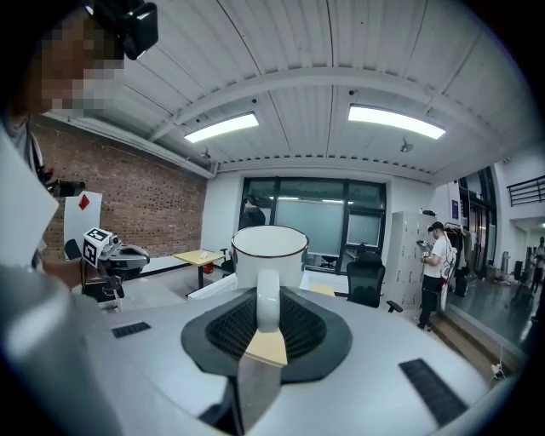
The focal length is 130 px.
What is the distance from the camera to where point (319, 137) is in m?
1.930

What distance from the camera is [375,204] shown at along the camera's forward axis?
2578 millimetres

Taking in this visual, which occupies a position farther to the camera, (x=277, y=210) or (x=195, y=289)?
(x=277, y=210)

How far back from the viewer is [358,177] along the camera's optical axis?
256.1 centimetres

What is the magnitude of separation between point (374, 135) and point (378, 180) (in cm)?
126.5

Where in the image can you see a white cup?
(269, 255)

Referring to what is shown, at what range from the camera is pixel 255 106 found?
140.4 centimetres

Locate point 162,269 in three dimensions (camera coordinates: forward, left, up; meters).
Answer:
(2.319, 2.461, -1.080)

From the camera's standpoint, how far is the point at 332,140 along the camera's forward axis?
1.951 m

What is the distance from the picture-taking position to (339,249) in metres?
2.787

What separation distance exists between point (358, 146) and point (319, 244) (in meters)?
2.222

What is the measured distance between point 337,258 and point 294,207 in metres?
1.615

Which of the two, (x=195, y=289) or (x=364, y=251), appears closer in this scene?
(x=195, y=289)

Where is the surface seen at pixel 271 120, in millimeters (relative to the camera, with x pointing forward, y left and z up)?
(1678, -2, 1546)

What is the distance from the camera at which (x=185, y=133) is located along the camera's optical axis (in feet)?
6.193

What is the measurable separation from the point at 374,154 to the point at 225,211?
363.5cm

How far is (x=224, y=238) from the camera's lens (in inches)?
126.63

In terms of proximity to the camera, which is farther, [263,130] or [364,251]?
[364,251]
